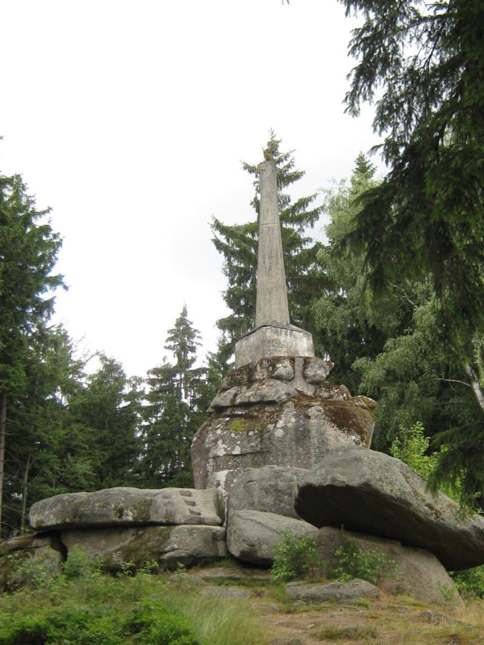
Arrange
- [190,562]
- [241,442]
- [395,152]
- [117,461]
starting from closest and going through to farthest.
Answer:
[395,152] → [190,562] → [241,442] → [117,461]

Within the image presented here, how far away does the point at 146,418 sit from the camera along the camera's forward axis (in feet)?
88.7

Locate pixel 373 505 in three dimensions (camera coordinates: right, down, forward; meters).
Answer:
(1.63, 2.27, 9.29)

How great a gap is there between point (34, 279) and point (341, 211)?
9.49m

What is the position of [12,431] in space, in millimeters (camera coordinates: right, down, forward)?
(-6233, 2971, 20525)

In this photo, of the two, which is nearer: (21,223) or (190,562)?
(190,562)

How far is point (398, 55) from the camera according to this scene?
728cm

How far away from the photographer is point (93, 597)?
7713 mm

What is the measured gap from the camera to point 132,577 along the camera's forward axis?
9777mm

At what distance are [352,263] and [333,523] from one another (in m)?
12.5

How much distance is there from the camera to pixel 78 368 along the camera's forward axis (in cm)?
2680

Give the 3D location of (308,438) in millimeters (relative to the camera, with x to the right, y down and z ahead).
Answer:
(1141, 2002, 12922)

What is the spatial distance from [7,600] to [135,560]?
3949 mm

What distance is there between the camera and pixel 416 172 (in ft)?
20.8

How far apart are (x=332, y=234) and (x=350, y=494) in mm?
14792

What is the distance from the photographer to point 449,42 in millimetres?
4910

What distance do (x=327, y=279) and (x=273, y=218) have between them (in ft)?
35.7

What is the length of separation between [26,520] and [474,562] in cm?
1297

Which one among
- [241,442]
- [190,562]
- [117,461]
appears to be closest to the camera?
[190,562]

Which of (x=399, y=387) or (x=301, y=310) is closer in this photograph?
(x=399, y=387)

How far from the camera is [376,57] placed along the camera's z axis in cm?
729

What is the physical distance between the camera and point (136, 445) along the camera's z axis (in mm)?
25688

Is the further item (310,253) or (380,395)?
(310,253)
